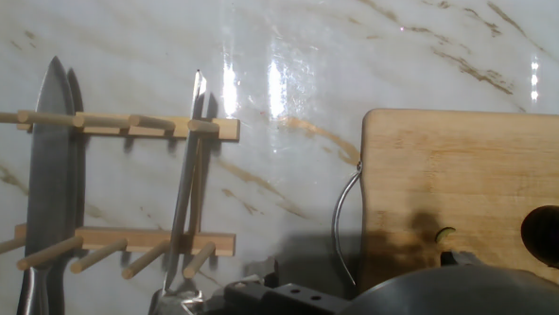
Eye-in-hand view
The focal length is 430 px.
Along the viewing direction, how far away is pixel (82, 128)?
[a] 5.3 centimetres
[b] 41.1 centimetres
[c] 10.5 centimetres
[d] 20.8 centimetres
b
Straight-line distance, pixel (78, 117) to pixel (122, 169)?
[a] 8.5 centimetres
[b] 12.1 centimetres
b
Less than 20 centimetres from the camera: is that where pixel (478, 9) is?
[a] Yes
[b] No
b
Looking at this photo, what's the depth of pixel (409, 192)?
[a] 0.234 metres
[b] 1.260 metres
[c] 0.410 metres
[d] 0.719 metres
c
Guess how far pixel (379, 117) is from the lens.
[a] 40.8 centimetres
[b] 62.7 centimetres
a
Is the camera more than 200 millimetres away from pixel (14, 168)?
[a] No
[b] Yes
b
